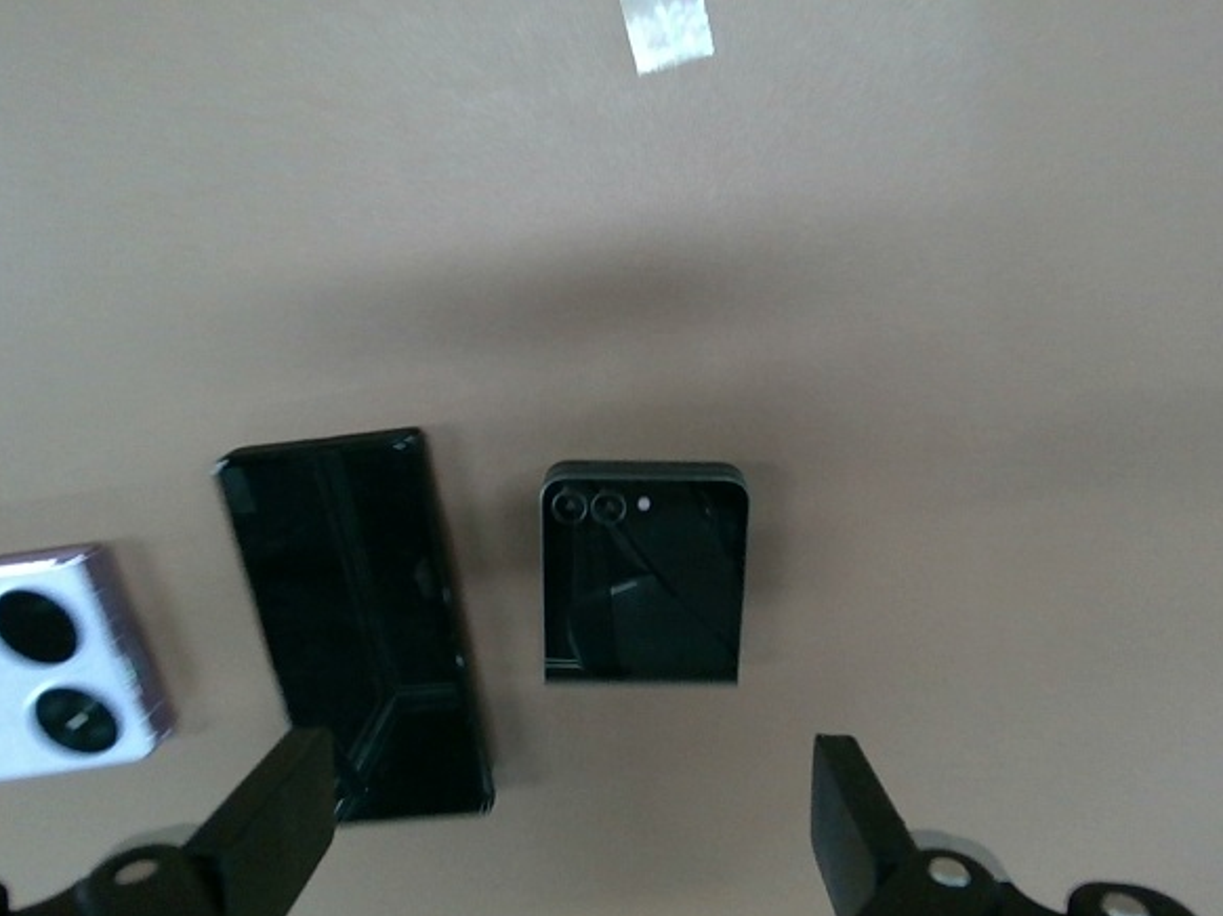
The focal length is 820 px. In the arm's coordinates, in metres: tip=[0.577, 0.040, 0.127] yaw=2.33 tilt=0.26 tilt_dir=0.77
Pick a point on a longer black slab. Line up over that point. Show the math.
Longer black slab: at (354, 618)
Where the gripper would land: (593, 508)
Error right in the picture ≈ -0.088 m
Error up in the picture ≈ -0.043 m
Picture right, in the arm's axes = (cos(yaw), sin(yaw)) = (cos(2.33), sin(2.33)) = (-0.688, 0.725)
Picture up, in the arm's axes = (-sin(yaw), cos(yaw)) = (-0.725, -0.688)
Move = error right × picture right + error up × picture up = -0.088 × (-0.688, 0.725) + (-0.043) × (-0.725, -0.688) = (0.092, -0.034) m
Target = tip + move = (0.577, 0.040) + (0.092, -0.034) = (0.669, 0.006) m
Distance to move = √(0.092² + (-0.034)²) = 0.098 m
Lined up before moving (within 0.02 m)? 0.098 ≥ 0.02, so no
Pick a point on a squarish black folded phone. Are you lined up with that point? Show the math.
Squarish black folded phone: at (646, 572)
Where the gripper would land: (593, 508)
Error right in the picture ≈ 0.018 m
Error up in the picture ≈ -0.024 m
Picture right, in the arm's axes = (cos(yaw), sin(yaw)) = (cos(2.33), sin(2.33)) = (-0.688, 0.725)
Picture up, in the arm's axes = (-sin(yaw), cos(yaw)) = (-0.725, -0.688)
Move = error right × picture right + error up × picture up = 0.018 × (-0.688, 0.725) + (-0.024) × (-0.725, -0.688) = (0.005, 0.030) m
Target = tip + move = (0.577, 0.040) + (0.005, 0.030) = (0.582, 0.070) m
Distance to move = √(0.005² + 0.030²) = 0.030 m
Lined up (within 0.02 m)? 0.030 ≥ 0.02, so no
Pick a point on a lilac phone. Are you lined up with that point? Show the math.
Lilac phone: at (49, 654)
Where the gripper would land: (593, 508)
Error right in the picture ≈ -0.198 m
Error up in the picture ≈ -0.052 m
Picture right, in the arm's axes = (cos(yaw), sin(yaw)) = (cos(2.33), sin(2.33)) = (-0.688, 0.725)
Picture up, in the arm's axes = (-sin(yaw), cos(yaw)) = (-0.725, -0.688)
Move = error right × picture right + error up × picture up = -0.198 × (-0.688, 0.725) + (-0.052) × (-0.725, -0.688) = (0.174, -0.108) m
Target = tip + move = (0.577, 0.040) + (0.174, -0.108) = (0.751, -0.068) m
Distance to move = √(0.174² + (-0.108)²) = 0.205 m
Lined up (within 0.02 m)? 0.205 ≥ 0.02, so no
